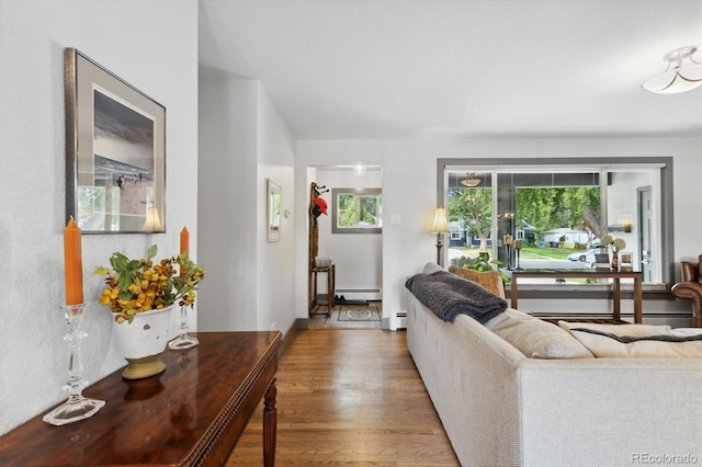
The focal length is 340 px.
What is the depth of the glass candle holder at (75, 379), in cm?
77.4
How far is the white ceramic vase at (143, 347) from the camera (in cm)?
97.3
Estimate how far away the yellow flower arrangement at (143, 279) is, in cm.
94.1
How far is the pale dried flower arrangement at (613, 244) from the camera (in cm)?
435.9
